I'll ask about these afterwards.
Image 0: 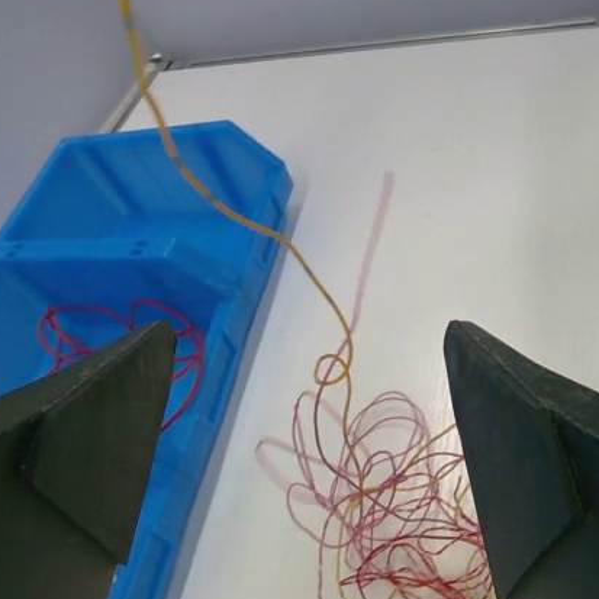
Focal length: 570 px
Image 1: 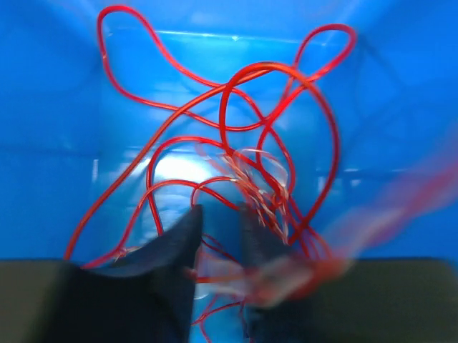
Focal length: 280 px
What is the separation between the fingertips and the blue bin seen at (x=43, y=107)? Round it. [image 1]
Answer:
About 9 cm.
